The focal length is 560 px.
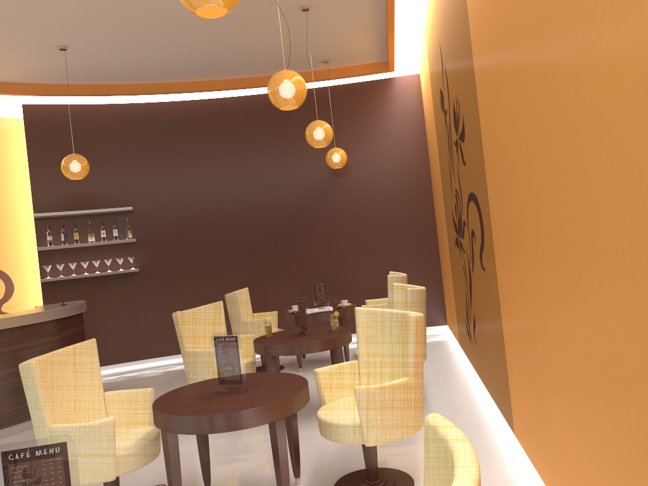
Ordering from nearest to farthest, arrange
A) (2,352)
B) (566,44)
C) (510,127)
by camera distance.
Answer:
(566,44), (510,127), (2,352)

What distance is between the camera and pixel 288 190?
8362 millimetres

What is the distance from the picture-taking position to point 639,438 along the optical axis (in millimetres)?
1595

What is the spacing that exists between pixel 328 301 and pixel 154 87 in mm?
3962

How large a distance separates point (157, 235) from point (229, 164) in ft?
4.80

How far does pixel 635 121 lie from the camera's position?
4.60 feet

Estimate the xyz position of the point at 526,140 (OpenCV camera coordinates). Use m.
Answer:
(0.90, -0.45, 2.50)

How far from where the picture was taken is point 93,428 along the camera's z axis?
9.41 feet

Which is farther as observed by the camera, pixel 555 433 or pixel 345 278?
pixel 345 278

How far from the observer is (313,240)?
8.35 metres

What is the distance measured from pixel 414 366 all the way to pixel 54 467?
2.00 m

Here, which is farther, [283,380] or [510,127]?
[283,380]

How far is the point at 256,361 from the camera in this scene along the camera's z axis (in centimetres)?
757

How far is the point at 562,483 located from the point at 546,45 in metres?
1.87

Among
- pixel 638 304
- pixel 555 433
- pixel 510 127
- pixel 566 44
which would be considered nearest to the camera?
pixel 638 304

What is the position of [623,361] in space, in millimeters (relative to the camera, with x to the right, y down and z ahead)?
(882, 350, 1654)

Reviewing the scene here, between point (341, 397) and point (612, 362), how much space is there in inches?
82.7

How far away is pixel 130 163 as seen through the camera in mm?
8087

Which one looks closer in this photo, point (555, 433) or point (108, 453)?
point (555, 433)

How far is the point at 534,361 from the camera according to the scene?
2.81 m

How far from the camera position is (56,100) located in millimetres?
7854

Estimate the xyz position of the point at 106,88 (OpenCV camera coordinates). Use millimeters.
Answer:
(-3012, -2135, 7777)

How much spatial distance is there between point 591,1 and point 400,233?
6.69m
